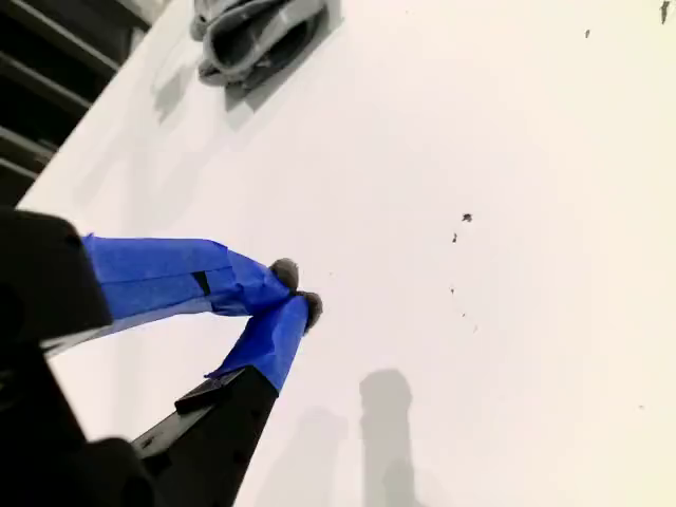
- Find the distance between the spot at [316, 57] and the camera. I need it in millimeters. Roughly is fine. Tell me briefly.
- 303 millimeters from the camera.
- Find the distance between the spot at [471, 398] and the camera. I need it in millimeters. Roughly is fine. Tell me briefly.
- 148 millimeters from the camera.
- Find the distance between the spot at [528, 20] and the camera. I need it in millimeters. Roughly is fine. Tell me briefly.
- 188 millimeters from the camera.
- Find the distance between the spot at [387, 390] and the camera. I need it in millimeters. Roughly is fine. Tell me briefly.
- 170 millimeters from the camera.
